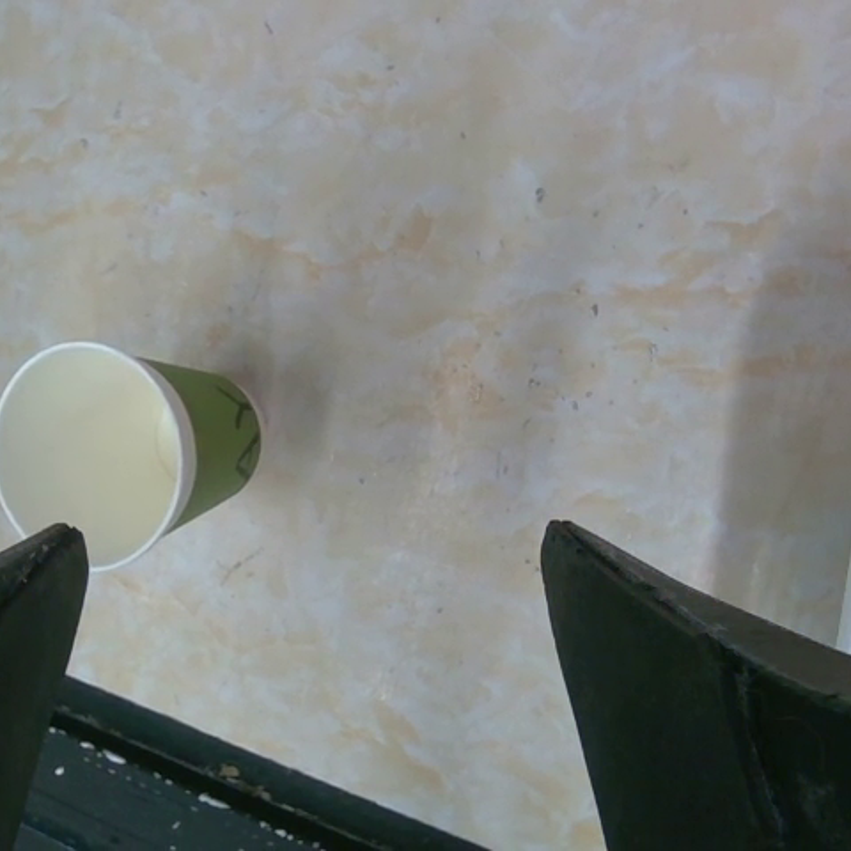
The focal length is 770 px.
What's the spacing between the jaw tips and the cup? Use a full sentence.

Distance from the claw tips to the cup is estimated at 240 mm.

